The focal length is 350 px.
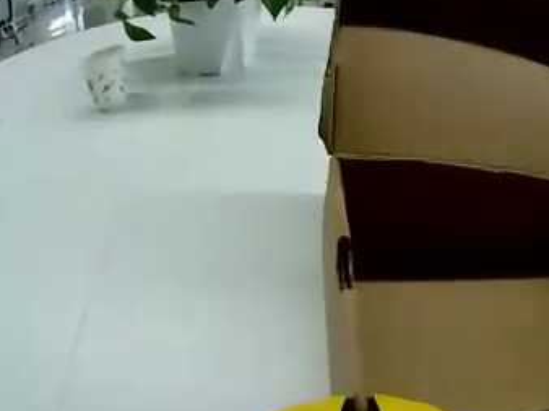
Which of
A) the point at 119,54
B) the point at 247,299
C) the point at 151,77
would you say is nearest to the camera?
the point at 247,299

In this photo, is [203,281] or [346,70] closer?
[346,70]

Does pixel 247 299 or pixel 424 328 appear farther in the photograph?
pixel 247 299

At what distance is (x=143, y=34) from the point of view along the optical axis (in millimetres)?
504

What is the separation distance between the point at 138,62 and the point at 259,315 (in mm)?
593

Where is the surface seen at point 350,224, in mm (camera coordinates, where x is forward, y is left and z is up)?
(224, -50, -13)

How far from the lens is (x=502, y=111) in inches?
8.05

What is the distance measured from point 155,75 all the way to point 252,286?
1.509 feet

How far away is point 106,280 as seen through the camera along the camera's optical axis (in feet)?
0.835

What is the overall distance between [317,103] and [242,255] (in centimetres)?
26.0

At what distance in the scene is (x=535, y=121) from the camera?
20.2cm

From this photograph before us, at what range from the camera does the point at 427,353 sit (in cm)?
19.1

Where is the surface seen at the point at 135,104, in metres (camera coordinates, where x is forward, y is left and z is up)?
(0.470, 0.213, 0.150)

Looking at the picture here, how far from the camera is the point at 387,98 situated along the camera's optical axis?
21.1 cm

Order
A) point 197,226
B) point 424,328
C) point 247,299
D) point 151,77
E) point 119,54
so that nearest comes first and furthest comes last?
point 424,328 < point 247,299 < point 197,226 < point 119,54 < point 151,77

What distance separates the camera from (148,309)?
234 mm

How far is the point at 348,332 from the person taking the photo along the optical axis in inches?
4.87

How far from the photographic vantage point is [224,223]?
11.45 inches

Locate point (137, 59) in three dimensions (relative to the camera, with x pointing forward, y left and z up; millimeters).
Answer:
(631, 300, 302)

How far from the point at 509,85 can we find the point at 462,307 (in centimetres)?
17.5

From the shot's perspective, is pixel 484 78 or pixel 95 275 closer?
pixel 484 78

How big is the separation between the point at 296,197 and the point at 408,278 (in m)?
0.126

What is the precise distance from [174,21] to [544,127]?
463mm
